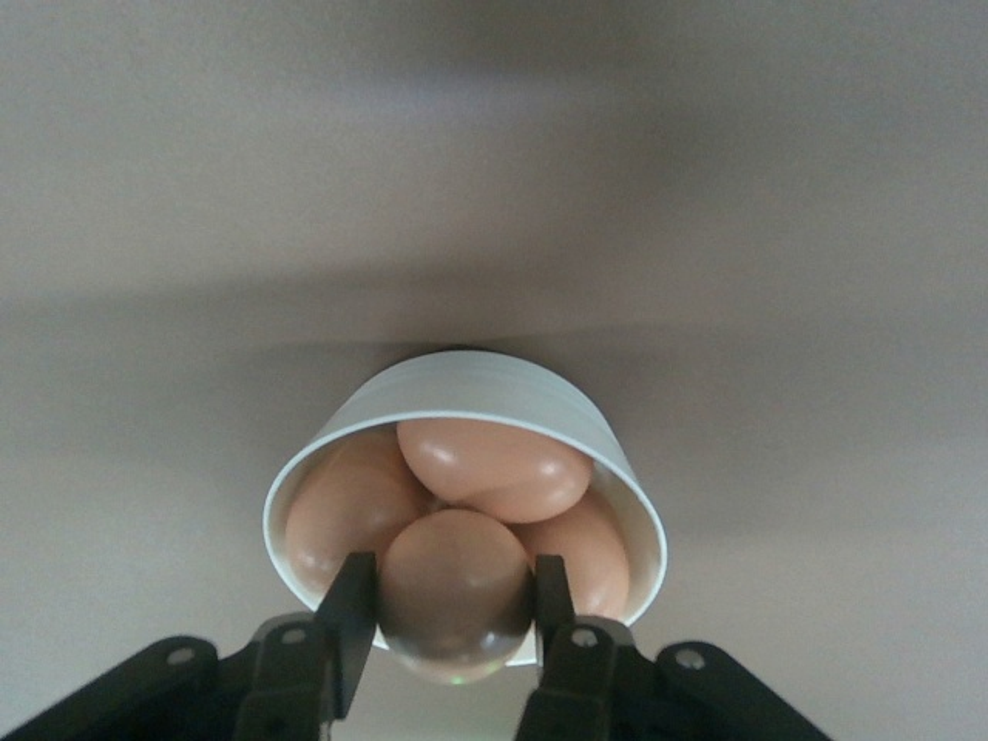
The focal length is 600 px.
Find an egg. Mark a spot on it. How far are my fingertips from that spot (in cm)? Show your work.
Where the fingertips would meet: at (458, 590), depth ≈ 16.4 cm
Egg: at (456, 584), depth ≈ 13.9 cm
Forward = object depth − fingertip depth = 13.9 − 16.4 = -2.5 cm
Right of the fingertips ≈ 0.1 cm
Down from the fingertips ≈ -1.1 cm
Total distance = √(forward² + right² + down²) = √((-2.5)² + 0.1² + (-1.1)²) = 2.7 cm
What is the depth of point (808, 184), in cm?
15.3
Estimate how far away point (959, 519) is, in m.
0.223
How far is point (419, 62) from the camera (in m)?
0.142
